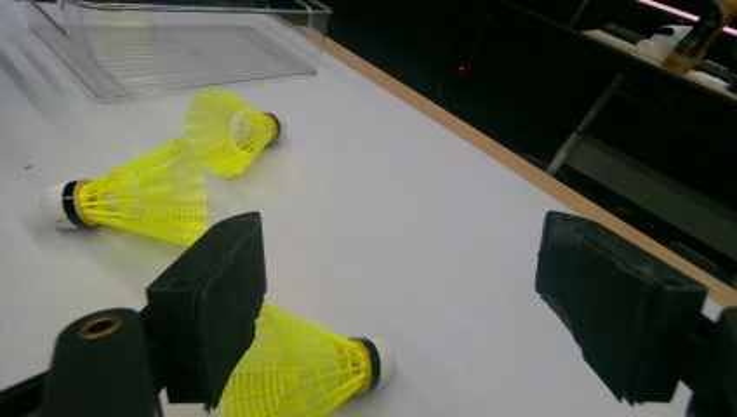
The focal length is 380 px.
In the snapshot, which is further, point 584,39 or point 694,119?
point 694,119

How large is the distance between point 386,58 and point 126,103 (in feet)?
4.689

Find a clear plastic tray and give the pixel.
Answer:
[181, 42]

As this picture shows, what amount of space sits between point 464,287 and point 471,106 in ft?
5.976

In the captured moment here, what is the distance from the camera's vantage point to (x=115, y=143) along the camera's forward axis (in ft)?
0.916

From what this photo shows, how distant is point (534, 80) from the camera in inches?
65.21

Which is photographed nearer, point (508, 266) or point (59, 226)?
point (59, 226)

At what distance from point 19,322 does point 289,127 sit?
0.248m

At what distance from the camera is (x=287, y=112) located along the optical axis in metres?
0.387

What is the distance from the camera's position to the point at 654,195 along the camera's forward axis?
4.885ft

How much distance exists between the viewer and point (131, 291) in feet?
0.651

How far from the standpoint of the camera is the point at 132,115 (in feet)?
1.017

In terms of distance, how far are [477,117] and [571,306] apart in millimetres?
1964

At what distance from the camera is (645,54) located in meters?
1.024

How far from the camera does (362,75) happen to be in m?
0.522

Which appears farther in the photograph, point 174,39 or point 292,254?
point 174,39

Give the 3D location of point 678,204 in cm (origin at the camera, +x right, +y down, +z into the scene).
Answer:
(120.4, -2.2, 144.3)

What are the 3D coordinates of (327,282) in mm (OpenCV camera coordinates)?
(-25, 46, 241)
